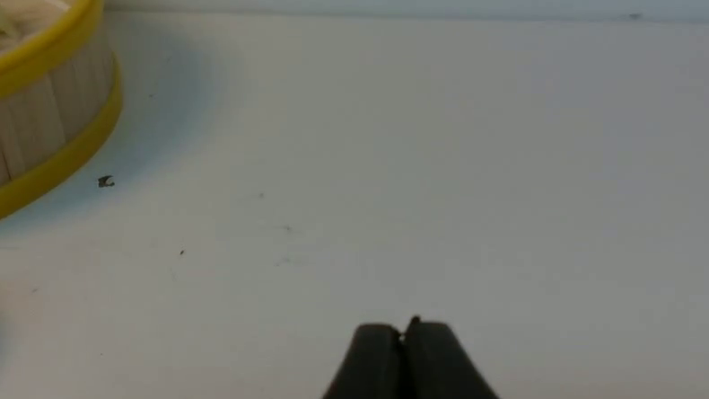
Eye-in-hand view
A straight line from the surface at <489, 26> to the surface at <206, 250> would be twenty-nine centimetres long.
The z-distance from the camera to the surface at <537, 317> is thirty-four centimetres.
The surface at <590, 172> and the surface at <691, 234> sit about six centimetres from each other.
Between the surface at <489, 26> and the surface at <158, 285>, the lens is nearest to the surface at <158, 285>.
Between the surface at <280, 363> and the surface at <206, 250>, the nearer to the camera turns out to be the surface at <280, 363>.
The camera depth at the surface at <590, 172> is forty-two centimetres.
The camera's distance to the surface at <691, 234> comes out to thirty-eight centimetres.
